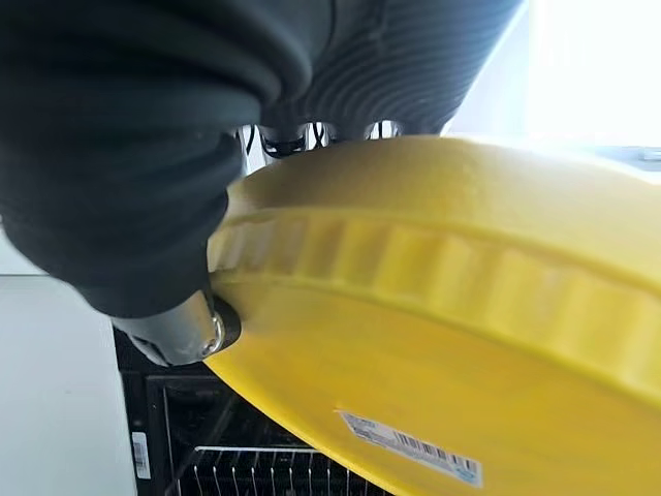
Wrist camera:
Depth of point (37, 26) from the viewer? It's about 3.9 cm away.
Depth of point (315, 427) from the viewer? It's about 18.3 cm away.
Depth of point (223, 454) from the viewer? It's about 36.0 cm away.
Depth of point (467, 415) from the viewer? It's about 13.5 cm away.
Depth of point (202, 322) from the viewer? It's about 9.1 cm away.
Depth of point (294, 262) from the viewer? It's about 8.1 cm away.
